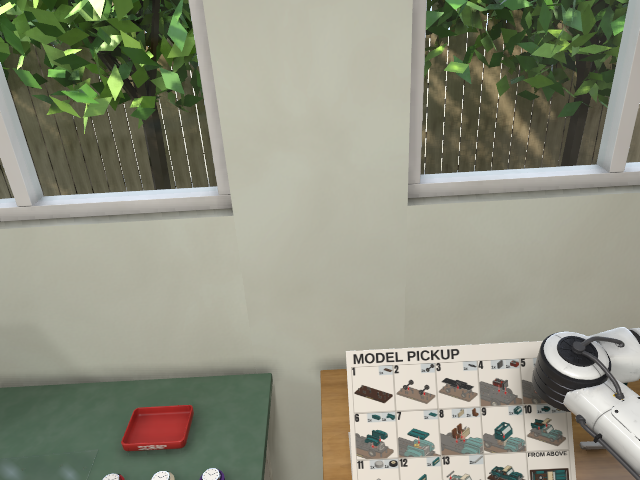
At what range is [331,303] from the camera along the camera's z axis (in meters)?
1.27

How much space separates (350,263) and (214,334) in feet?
1.30

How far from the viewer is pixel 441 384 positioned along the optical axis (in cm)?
98.9

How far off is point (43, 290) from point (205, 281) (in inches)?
15.34

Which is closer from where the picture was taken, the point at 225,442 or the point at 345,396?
the point at 225,442

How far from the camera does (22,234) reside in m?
1.17

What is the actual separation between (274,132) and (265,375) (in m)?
0.63

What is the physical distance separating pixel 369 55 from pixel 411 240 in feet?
1.39

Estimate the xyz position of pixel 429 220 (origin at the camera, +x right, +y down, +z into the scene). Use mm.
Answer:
(248, -44, 1176)

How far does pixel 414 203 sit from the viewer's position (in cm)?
116.8

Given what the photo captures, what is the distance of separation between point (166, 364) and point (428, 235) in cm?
74.9

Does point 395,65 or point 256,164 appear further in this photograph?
point 256,164

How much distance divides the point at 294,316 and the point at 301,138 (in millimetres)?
453

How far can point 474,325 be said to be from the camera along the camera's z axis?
1.31 metres

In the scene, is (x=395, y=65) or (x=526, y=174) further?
(x=526, y=174)

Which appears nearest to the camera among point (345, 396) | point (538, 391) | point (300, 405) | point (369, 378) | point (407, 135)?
point (538, 391)

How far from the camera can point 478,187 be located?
1.18 meters

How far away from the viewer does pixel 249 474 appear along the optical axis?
3.516ft

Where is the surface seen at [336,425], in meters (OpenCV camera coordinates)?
(0.037, 0.421, 1.175)

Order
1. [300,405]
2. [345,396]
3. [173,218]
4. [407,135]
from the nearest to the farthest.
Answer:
[407,135] → [173,218] → [345,396] → [300,405]

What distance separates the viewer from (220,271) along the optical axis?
4.026 feet

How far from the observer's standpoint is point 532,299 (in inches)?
50.39

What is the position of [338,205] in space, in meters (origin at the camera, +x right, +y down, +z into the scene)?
(0.041, -0.077, 1.155)
